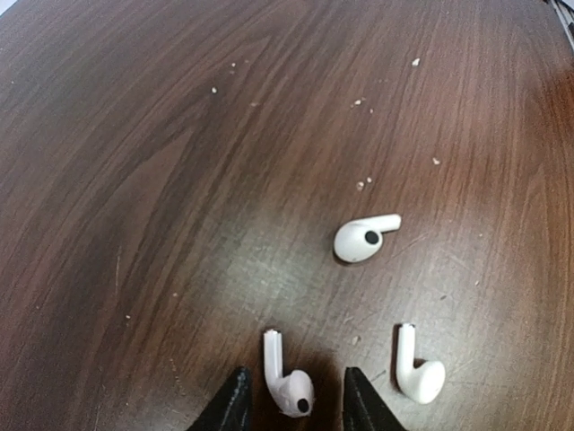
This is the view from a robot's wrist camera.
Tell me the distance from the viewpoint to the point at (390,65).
15.9 centimeters
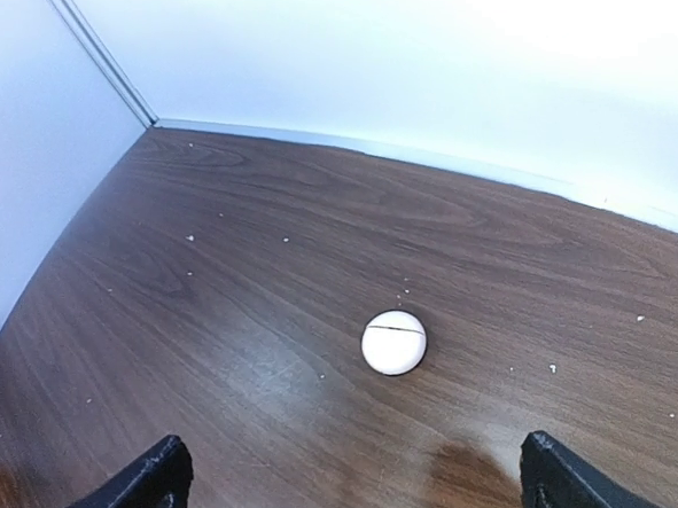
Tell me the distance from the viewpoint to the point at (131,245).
49.7 centimeters
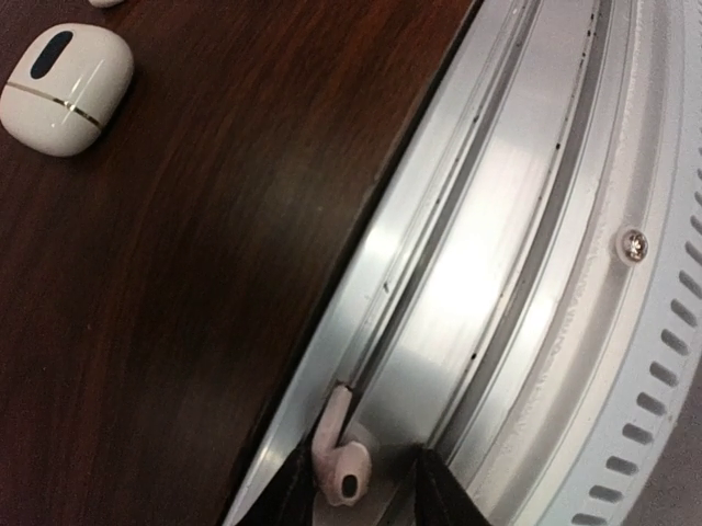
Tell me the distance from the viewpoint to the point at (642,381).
9.3 centimeters
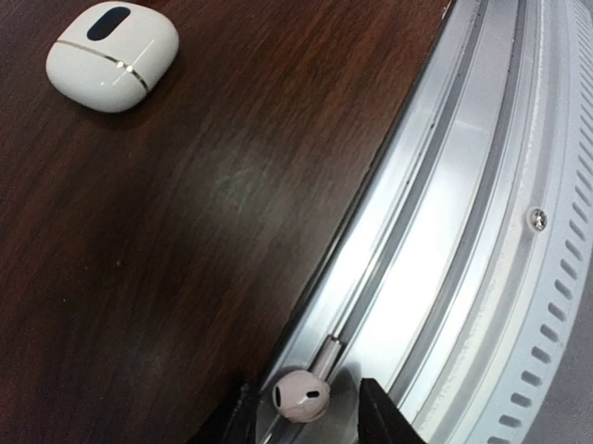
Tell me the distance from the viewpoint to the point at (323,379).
9.7 centimeters
